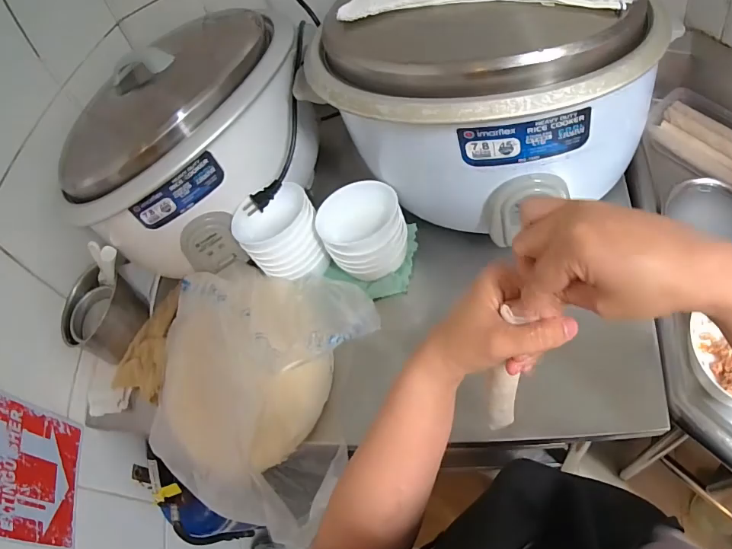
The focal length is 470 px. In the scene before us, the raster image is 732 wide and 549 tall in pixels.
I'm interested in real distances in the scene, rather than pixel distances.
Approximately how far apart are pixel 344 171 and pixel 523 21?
1.785ft

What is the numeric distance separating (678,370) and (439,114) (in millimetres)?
407

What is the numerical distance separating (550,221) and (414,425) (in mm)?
176

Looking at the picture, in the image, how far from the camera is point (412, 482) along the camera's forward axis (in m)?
0.326

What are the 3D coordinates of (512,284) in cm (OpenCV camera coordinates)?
(9.1, 0.6, 28.3)

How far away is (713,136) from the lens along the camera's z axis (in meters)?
0.627

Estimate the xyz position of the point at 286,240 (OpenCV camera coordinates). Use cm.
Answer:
(-10.7, -4.6, 61.4)

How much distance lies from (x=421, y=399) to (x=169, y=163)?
44.4 centimetres

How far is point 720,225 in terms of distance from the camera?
532mm

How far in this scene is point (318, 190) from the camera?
2.828ft

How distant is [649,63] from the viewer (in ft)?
1.220

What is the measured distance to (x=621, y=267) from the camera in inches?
7.85

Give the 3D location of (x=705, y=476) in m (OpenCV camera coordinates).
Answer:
(0.940, 0.573, 0.976)

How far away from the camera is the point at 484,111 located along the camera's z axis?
39.7 cm

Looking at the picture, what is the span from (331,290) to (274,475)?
0.265 metres

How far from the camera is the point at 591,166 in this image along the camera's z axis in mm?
501

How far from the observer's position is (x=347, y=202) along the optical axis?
0.600 meters

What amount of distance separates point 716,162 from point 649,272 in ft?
2.107
